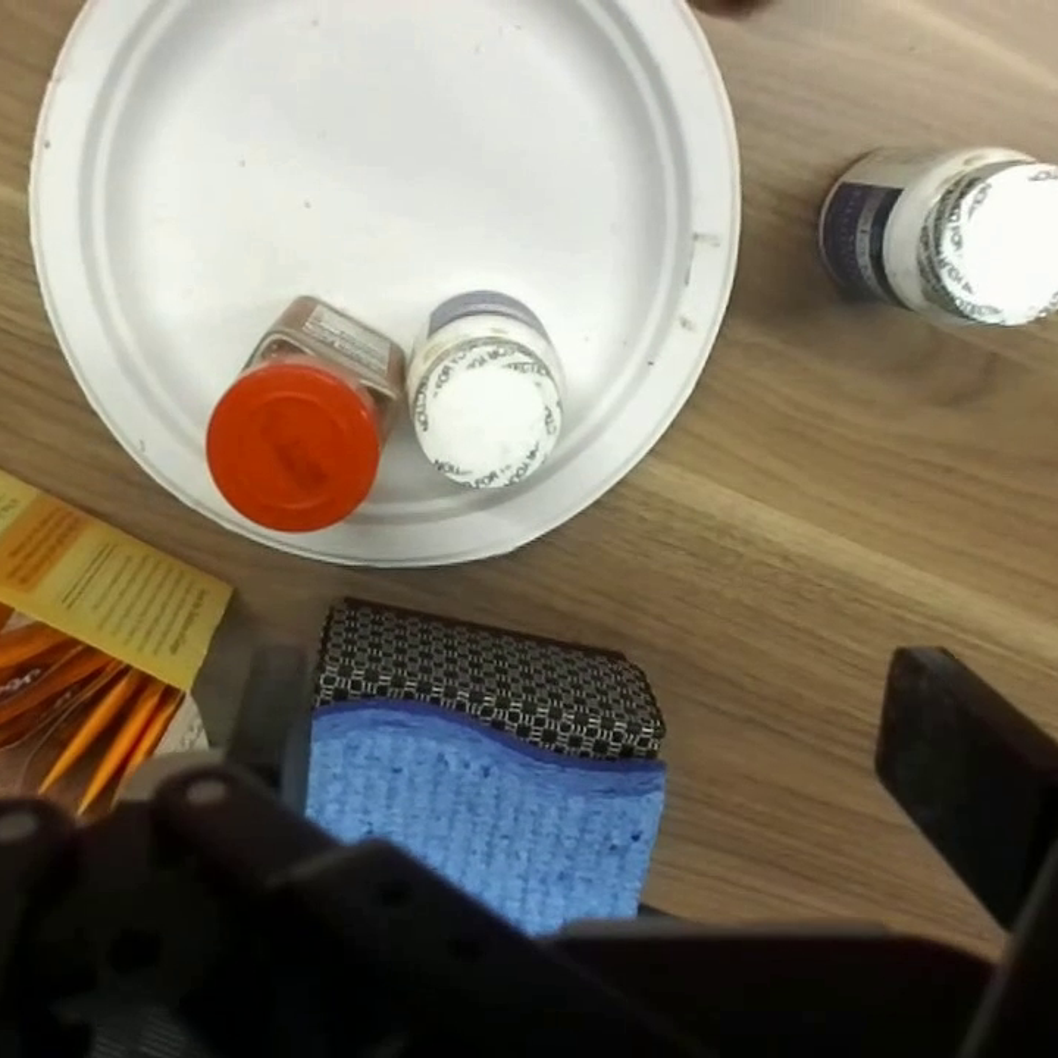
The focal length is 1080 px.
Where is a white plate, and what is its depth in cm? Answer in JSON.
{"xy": [381, 156], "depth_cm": 34.5}
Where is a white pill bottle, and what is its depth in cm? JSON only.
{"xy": [961, 229], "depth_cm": 26.8}
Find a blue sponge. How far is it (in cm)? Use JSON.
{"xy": [525, 820], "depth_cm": 33.3}
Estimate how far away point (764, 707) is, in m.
0.41
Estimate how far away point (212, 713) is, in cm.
41.9
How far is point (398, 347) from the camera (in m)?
0.35
